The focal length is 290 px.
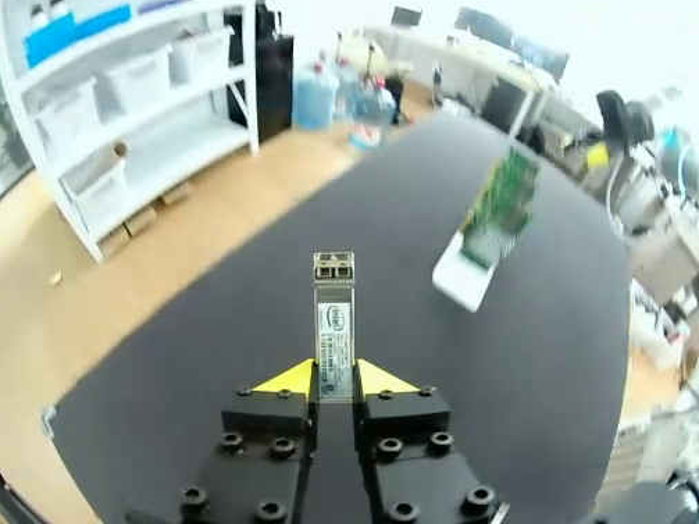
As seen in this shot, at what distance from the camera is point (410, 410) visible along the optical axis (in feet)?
0.240

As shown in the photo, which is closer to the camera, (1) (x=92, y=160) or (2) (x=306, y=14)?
(1) (x=92, y=160)

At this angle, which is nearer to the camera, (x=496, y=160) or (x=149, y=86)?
(x=496, y=160)

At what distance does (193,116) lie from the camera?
1.547 metres

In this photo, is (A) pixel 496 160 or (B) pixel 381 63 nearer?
(A) pixel 496 160

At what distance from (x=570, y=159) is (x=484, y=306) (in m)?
2.983

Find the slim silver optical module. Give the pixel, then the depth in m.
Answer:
[332, 316], 0.102 m

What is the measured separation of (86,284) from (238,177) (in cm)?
103.4

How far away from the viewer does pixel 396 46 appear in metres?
2.655

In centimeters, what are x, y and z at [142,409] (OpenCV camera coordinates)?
(-22.5, 16.6, 23.2)

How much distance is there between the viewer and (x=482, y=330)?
1.194 feet

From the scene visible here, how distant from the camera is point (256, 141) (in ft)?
5.343

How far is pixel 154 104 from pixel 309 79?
107.3 cm

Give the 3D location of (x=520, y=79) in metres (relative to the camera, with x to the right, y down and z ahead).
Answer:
(1.372, -1.407, 1.678)

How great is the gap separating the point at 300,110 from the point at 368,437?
210.9 centimetres

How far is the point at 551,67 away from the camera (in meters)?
1.752

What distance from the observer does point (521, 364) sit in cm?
33.8

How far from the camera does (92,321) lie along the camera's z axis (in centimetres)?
89.0
